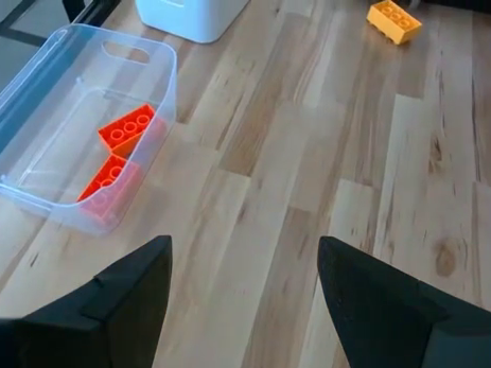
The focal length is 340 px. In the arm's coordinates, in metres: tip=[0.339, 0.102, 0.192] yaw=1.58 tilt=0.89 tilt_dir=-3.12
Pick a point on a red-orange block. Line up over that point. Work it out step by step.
Red-orange block: pixel (122, 133)
Going straight down, the gripper lands at: (238, 342)
Error right in the image ≈ -0.114 m
Error up in the image ≈ 0.195 m
Image right, in the arm's axes = (cos(yaw), sin(yaw)) = (cos(1.58), sin(1.58)) = (-0.009, 1.000)
Image up, in the arm's axes = (-sin(yaw), cos(yaw)) = (-1.000, -0.009)
Move = error right · image right + error up · image up = -0.114 · (-0.009, 1.000) + 0.195 · (-1.000, -0.009) = (-0.194, -0.116) m
Goal = tip + move = (0.339, 0.102) + (-0.194, -0.116) = (0.145, -0.014) m
Distance to move = √((-0.194)² + (-0.116)²) = 0.226 m
Lined up before moving (within 0.02 m)? 0.226 ≥ 0.02, so no
